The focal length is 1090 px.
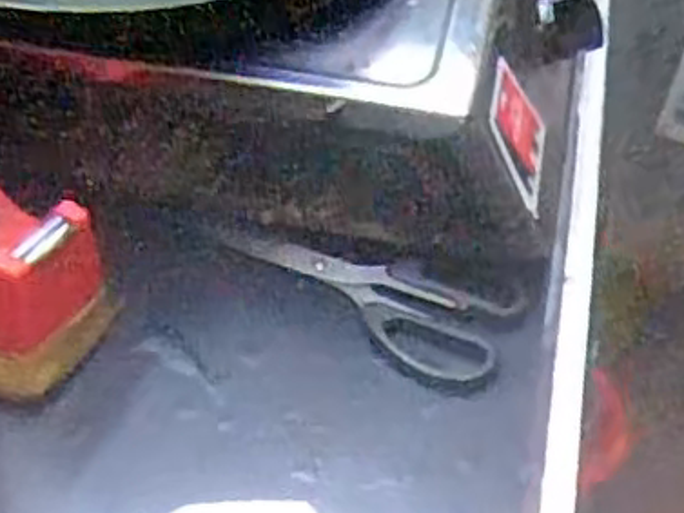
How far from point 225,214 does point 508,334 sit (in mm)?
162

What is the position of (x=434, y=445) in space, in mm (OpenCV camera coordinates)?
(44, 90, 523)

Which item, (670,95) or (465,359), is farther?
(670,95)

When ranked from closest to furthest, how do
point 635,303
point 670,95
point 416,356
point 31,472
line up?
point 31,472
point 416,356
point 670,95
point 635,303

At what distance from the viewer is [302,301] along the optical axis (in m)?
0.575

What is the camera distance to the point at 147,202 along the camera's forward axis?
592 mm

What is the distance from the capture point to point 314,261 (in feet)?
1.922

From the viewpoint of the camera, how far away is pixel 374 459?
20.24 inches

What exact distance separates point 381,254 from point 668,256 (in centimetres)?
96.3

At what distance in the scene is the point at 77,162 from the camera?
0.589 metres

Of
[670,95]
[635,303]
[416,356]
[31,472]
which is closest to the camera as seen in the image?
[31,472]

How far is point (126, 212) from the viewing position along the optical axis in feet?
1.957

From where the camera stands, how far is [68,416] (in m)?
0.516

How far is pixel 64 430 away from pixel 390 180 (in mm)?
199

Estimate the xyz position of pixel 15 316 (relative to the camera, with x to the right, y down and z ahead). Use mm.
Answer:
(-154, 28, 510)

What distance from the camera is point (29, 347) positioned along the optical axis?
0.513 m

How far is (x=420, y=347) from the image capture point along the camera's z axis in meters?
0.551

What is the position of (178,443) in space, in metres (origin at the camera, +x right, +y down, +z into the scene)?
(-0.078, 0.089, 0.518)

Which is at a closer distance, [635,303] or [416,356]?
[416,356]

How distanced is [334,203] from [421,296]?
2.65 inches

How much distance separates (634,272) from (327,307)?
0.979 meters

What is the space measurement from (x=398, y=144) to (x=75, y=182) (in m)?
0.192

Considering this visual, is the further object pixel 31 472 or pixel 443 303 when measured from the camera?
pixel 443 303
